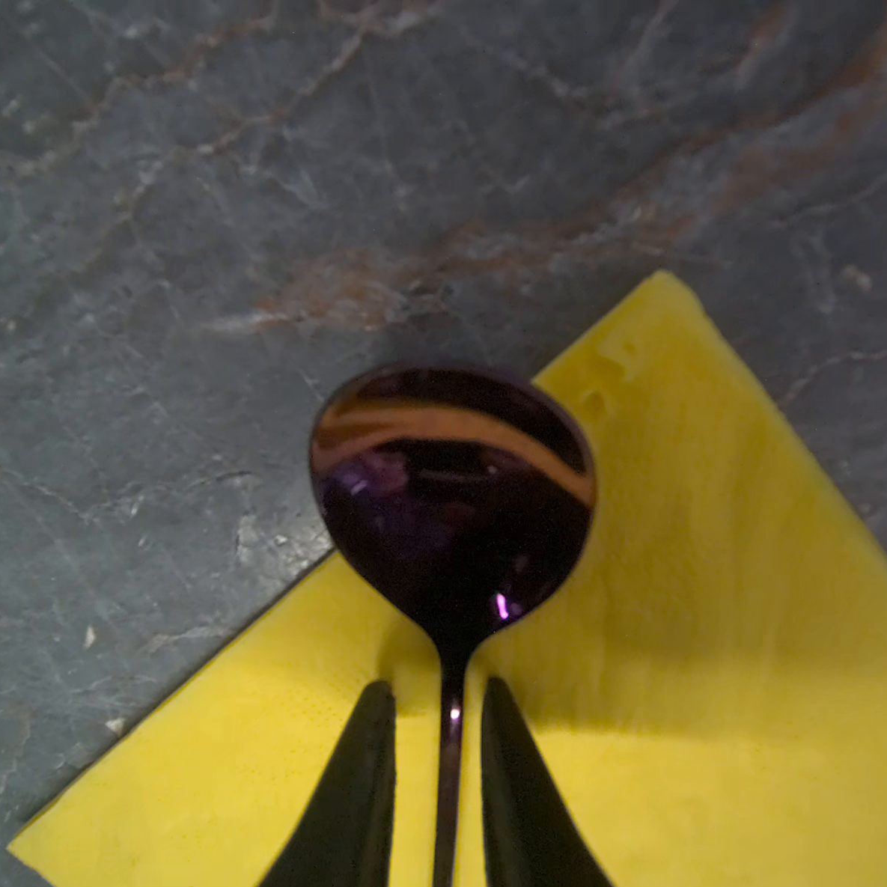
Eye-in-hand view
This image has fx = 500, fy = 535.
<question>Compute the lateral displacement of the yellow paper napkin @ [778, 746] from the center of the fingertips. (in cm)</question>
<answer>6.2 centimeters to the right, roughly.</answer>
